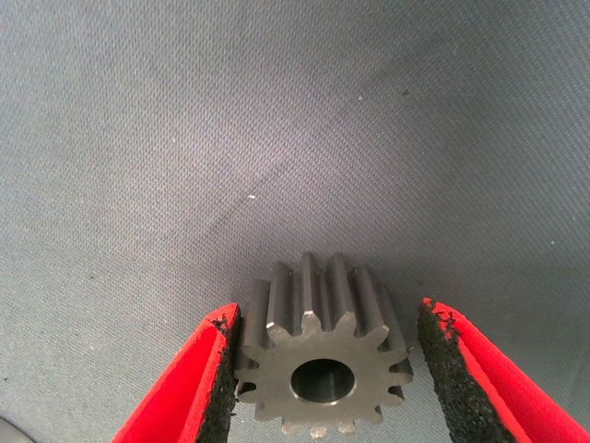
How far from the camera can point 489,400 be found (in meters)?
0.062

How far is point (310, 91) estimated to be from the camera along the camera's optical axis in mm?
82

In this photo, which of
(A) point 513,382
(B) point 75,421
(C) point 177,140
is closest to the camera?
(A) point 513,382

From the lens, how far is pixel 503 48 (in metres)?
0.078

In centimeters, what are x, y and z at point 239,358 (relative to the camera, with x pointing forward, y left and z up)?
(8.0, 1.4, -3.2)

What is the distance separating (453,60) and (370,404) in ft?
0.268

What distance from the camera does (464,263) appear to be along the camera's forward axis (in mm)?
100

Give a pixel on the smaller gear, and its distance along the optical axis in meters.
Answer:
(320, 369), 0.089 meters

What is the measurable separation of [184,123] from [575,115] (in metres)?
0.093

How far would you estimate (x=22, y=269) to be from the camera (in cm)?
10.0

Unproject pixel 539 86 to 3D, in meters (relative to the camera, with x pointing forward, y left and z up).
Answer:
(0.081, -0.055, 0.030)

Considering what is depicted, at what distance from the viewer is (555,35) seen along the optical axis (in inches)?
3.01

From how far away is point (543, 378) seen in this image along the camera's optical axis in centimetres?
11.8

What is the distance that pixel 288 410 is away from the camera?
84 millimetres

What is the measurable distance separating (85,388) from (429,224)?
0.123 meters

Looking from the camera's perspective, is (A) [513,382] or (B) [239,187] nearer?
(A) [513,382]

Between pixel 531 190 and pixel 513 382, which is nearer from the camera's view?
pixel 513 382

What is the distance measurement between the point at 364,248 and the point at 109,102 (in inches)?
2.91
